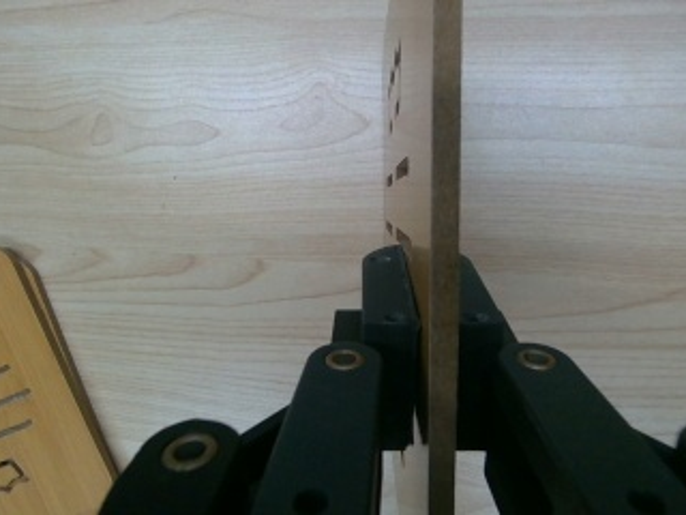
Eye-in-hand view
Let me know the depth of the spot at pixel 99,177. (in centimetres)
22.6 centimetres, roughly.
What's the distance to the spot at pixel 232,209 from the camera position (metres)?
It's 0.213 metres away.
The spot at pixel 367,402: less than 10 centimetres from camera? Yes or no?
yes
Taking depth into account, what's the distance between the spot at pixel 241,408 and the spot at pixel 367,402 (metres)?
Close to 0.179 metres.
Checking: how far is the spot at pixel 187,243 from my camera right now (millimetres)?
The depth is 220 millimetres.
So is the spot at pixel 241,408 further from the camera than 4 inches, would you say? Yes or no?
yes
